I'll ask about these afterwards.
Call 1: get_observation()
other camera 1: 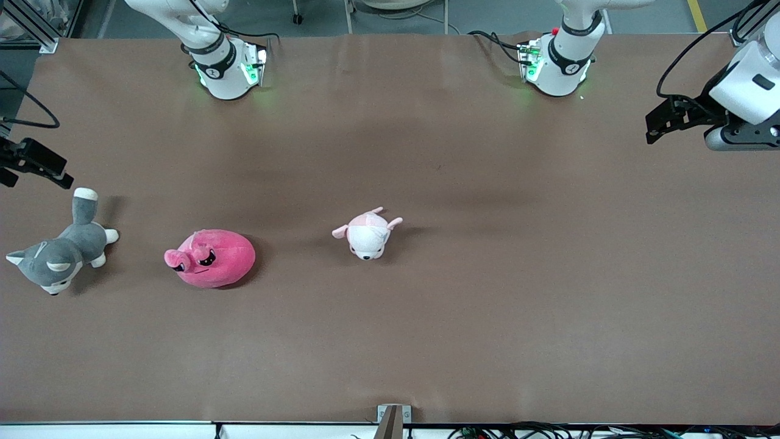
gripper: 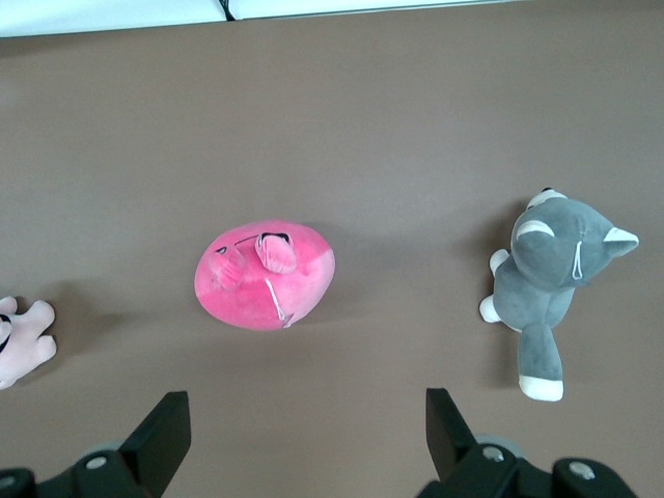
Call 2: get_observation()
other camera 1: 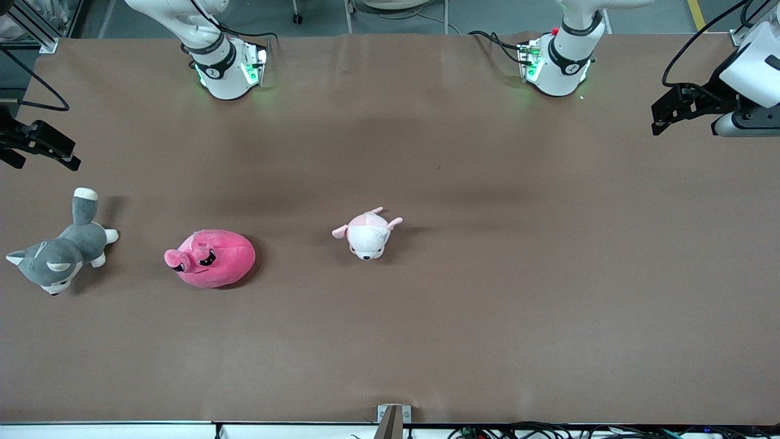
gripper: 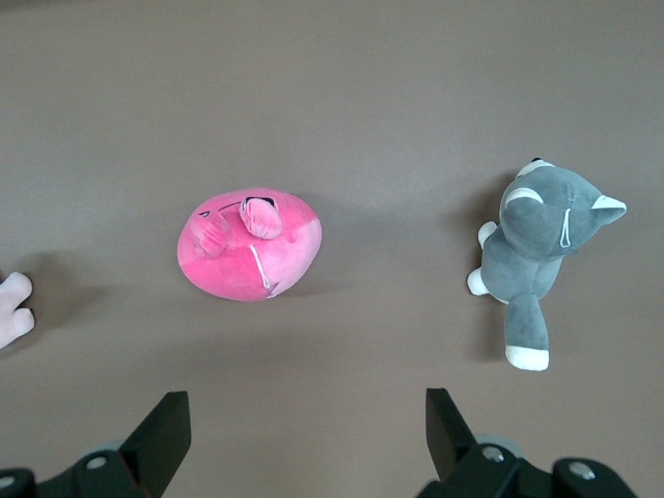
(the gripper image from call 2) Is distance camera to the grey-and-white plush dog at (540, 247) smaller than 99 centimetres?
Yes.
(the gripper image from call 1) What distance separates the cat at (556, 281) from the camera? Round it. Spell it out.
Forty-nine centimetres.
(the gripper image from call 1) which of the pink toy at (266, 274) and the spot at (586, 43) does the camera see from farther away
The spot at (586, 43).
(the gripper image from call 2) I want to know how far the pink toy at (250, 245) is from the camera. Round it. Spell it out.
Forty-six centimetres.
